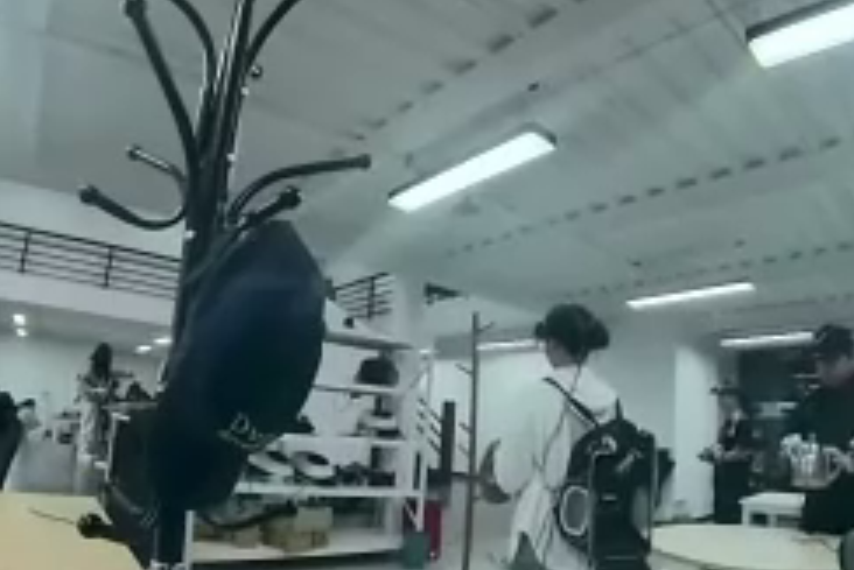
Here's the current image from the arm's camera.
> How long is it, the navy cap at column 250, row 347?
28.6cm
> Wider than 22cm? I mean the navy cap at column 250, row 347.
No
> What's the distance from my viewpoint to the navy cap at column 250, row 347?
43.6cm
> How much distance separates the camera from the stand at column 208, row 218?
56.1cm
